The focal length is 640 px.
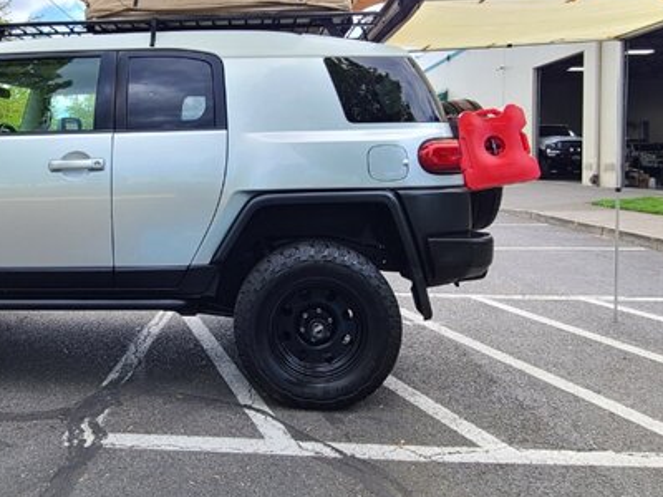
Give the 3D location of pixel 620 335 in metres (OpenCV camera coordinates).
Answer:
(2.18, 0.63, 5.57)

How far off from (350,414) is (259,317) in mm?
717

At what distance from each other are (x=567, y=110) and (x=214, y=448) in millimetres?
35191

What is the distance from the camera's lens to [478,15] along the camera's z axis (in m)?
5.89

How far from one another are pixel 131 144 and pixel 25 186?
618mm

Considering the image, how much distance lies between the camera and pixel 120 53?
3.43m

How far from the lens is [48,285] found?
3464 millimetres

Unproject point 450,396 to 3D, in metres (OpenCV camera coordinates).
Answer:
(0.65, 0.83, 4.02)

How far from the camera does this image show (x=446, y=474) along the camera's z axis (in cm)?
309

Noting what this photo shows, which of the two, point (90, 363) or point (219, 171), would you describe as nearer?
point (219, 171)

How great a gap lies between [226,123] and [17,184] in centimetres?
119

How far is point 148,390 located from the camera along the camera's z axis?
376 cm

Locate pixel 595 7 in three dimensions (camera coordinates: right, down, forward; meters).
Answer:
(2.19, -2.05, 5.63)

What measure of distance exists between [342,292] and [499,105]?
28368 millimetres

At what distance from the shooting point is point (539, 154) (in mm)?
25435

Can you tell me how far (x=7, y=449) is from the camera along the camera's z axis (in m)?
2.94

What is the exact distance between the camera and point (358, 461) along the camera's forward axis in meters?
3.13

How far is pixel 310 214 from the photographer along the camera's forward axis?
363 cm

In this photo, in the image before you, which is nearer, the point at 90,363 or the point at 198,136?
the point at 198,136

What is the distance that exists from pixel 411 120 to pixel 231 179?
1047 mm
